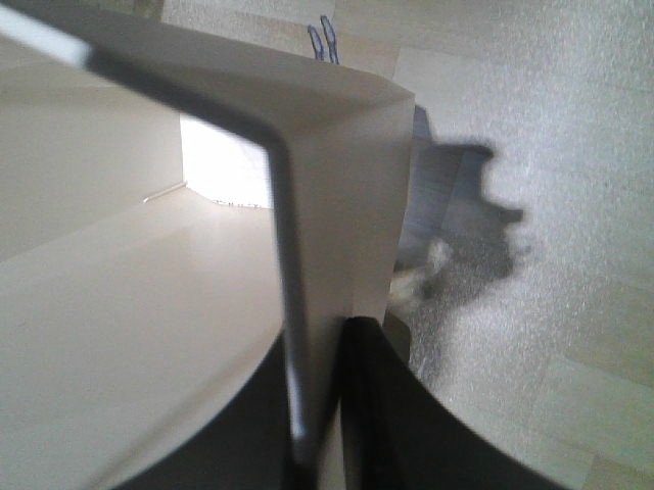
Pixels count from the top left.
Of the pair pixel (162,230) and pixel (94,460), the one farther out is pixel (162,230).
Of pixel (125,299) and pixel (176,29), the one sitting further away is pixel (125,299).
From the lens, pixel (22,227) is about 40 cm away.
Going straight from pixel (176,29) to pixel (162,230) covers 37 cm.
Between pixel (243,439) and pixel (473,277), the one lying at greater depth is pixel (473,277).
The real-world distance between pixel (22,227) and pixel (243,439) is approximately 40 cm.
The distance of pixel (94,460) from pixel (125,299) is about 12 cm.
